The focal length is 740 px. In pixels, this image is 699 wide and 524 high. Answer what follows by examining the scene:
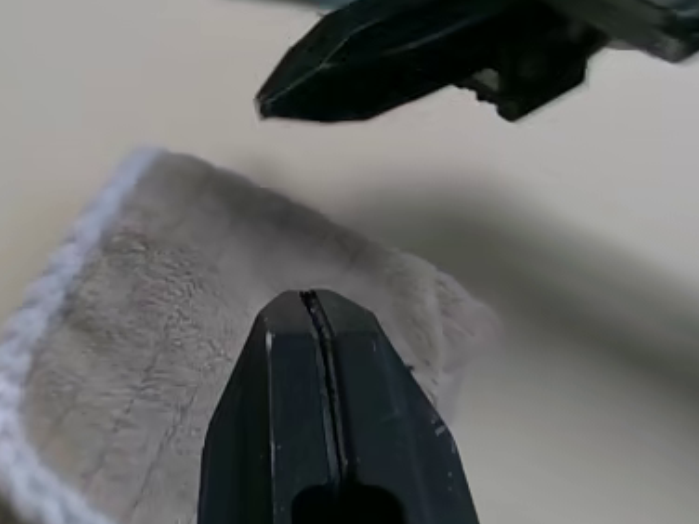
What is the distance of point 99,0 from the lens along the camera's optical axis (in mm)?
337

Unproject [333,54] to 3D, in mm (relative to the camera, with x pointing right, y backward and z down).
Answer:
(-5, -212, -59)

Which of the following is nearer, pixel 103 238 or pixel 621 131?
pixel 103 238

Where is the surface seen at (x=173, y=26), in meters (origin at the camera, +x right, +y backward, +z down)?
(-0.081, -0.335, -0.108)

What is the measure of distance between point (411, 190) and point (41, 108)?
148 mm

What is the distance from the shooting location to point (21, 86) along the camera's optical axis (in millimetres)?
283

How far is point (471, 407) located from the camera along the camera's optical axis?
22.9 centimetres

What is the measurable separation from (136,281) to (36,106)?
10.4cm

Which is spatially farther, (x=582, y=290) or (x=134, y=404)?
(x=582, y=290)

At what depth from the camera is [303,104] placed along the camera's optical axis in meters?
0.216

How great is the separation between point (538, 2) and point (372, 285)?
96mm

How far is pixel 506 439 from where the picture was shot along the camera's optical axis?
225 millimetres

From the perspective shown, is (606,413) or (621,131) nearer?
(606,413)

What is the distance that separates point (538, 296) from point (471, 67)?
0.296 feet

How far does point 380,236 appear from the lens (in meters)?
0.271

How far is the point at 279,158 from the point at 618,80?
0.200 metres

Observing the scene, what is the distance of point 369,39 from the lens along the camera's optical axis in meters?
0.214

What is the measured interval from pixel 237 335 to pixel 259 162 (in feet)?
0.290

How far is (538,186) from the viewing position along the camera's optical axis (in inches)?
12.44

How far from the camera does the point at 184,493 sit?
180 millimetres

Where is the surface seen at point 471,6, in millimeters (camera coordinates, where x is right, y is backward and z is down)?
(33, -214, -72)
